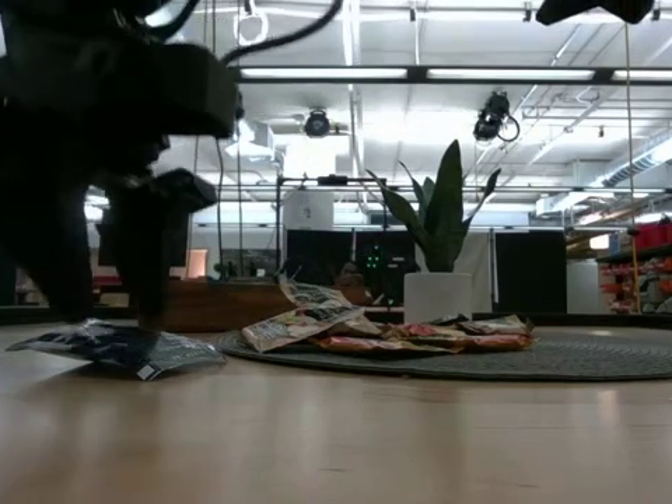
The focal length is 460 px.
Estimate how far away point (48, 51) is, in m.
0.22
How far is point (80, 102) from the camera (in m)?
0.21
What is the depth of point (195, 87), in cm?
21.5
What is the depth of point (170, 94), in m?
0.21
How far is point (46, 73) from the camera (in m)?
0.22
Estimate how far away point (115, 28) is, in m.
0.26
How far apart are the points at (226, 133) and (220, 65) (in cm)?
3.7
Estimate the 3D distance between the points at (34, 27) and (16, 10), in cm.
1.5
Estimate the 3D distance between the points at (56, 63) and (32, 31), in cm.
2.1
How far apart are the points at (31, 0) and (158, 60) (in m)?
0.08
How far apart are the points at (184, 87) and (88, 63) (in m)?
0.05
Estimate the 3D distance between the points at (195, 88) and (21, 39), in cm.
9.4
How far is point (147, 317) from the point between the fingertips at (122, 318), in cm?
2.5
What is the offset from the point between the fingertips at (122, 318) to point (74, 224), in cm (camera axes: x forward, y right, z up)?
-2.9, -0.6, 4.5
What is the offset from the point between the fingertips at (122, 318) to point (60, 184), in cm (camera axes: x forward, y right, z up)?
-3.7, -0.7, 6.2
